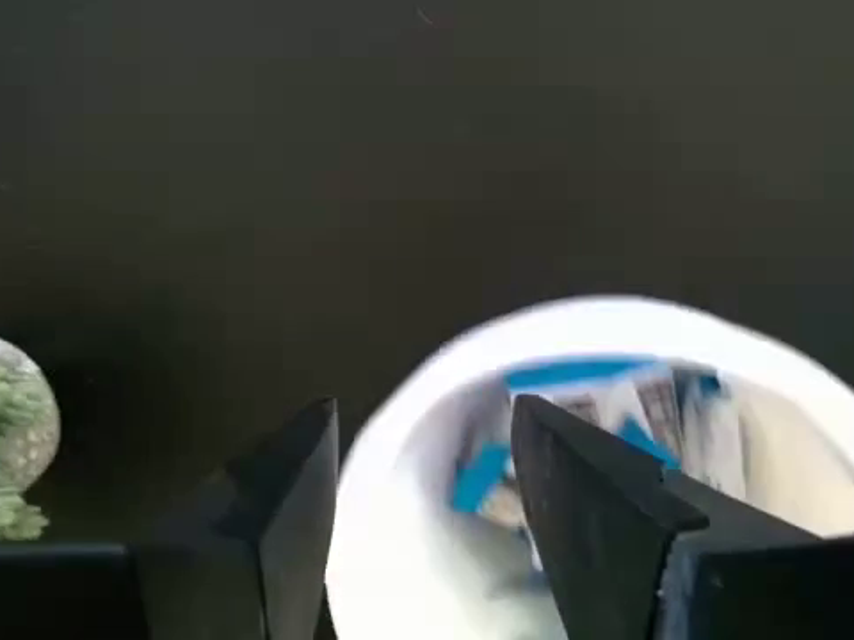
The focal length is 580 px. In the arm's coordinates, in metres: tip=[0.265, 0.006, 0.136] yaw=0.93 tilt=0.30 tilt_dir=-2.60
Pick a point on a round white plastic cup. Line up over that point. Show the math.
Round white plastic cup: pixel (417, 560)
Going straight down, the gripper lands at: (464, 357)
Error right in the image ≈ -0.016 m
Error up in the image ≈ -0.078 m
Image right, in the arm's axes = (cos(yaw), sin(yaw)) = (cos(0.93), sin(0.93)) = (0.598, 0.802)
Image up, in the arm's axes = (-sin(yaw), cos(yaw)) = (-0.802, 0.598)
Move = error right · image right + error up · image up = -0.016 · (0.598, 0.802) + (-0.078) · (-0.802, 0.598) = (0.053, -0.059) m
Goal = tip + move = (0.265, 0.006) + (0.053, -0.059) = (0.318, -0.053) m
Distance to move = √(0.053² + (-0.059)²) = 0.079 m
Lined up before the move (within 0.02 m)? 0.079 ≥ 0.02, so no
